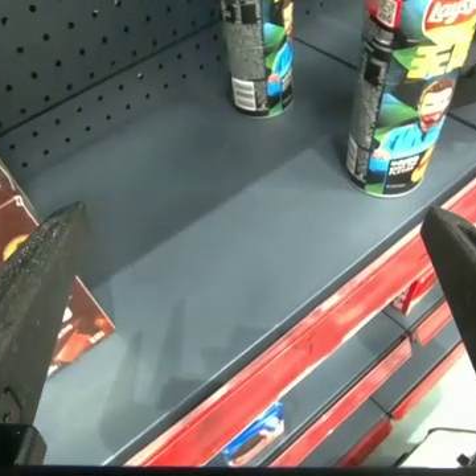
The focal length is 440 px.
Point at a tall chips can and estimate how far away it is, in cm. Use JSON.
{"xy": [419, 31], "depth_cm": 25.1}
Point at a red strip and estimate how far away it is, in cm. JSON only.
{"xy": [316, 434], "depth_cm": 64.9}
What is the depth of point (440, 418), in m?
1.112
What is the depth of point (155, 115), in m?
0.472
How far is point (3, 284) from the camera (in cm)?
8.9
